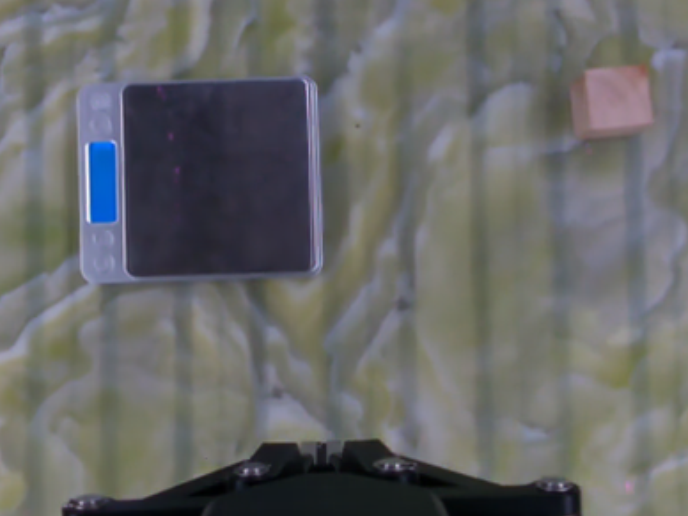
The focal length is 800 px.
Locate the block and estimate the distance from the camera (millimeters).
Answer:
(612, 103), 400 millimeters

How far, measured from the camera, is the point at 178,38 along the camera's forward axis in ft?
1.43

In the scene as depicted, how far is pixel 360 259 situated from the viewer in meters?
0.43

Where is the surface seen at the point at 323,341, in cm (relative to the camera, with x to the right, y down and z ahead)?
(-1.1, 4.5, 43.0)

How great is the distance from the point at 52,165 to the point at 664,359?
1.126 feet

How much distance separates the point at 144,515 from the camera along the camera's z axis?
0.13 metres

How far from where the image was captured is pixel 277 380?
43.0cm

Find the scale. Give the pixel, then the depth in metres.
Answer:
[201,179], 0.417 metres

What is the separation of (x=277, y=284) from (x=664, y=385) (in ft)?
0.69

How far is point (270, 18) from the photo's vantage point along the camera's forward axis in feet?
1.43

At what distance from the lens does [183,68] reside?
0.43 metres

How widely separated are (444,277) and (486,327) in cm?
3.5

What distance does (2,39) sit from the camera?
43.7 cm

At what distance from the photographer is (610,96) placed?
0.40 metres

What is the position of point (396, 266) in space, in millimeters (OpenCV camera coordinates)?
(28, 5, 430)

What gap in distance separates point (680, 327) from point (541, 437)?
0.304ft
